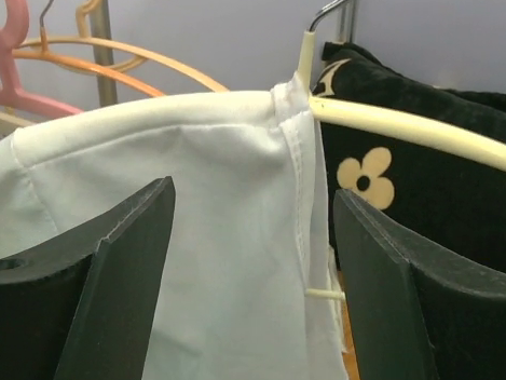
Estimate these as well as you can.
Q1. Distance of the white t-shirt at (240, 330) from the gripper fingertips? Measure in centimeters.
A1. Approximately 9.8cm.

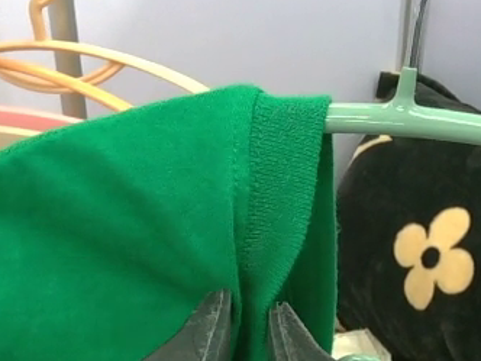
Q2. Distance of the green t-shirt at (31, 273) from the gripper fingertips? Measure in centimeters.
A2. Approximately 6.4cm.

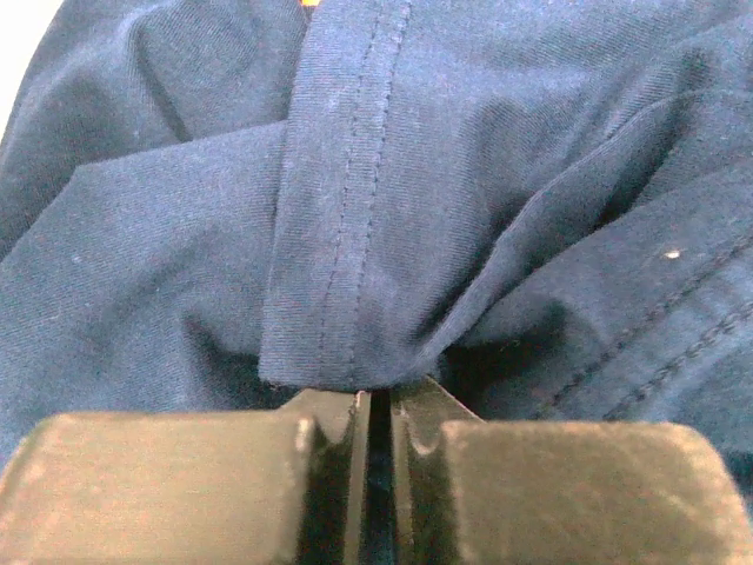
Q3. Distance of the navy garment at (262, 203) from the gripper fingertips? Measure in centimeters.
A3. Approximately 6.5cm.

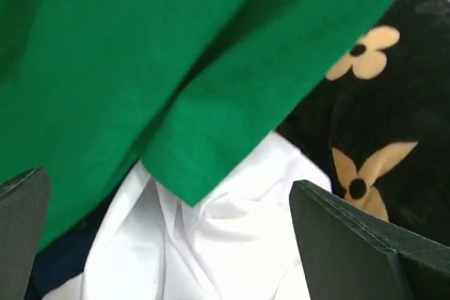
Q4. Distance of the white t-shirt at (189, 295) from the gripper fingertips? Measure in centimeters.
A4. Approximately 10.5cm.

